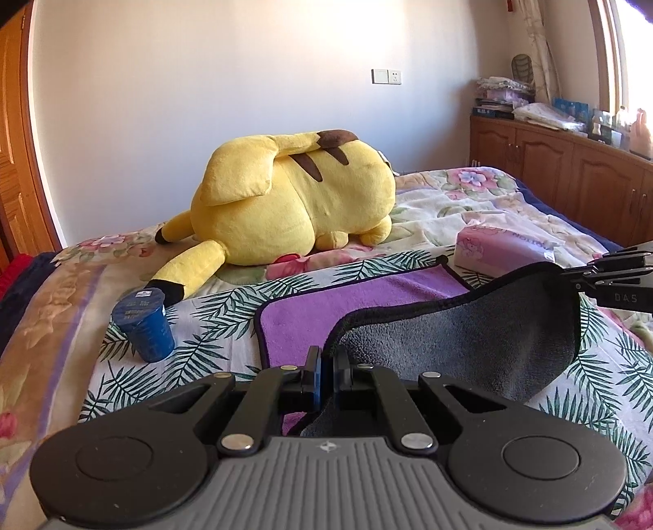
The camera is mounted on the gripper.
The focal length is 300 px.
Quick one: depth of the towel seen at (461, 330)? About 189 mm.
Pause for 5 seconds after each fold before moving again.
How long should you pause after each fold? I should pause for 5 seconds after each fold.
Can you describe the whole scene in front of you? A purple and grey cloth with black edging is spread out on a bed with floral and leaf-patterned bedding, with black grippers at its edges. A large yellow plush toy lies behind it, with a blue cylindrical container to the left and a pink package to the right. Wooden cabinets with various items on top stand near a window at the right.
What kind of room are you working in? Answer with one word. Bedroom
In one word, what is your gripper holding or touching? Towel
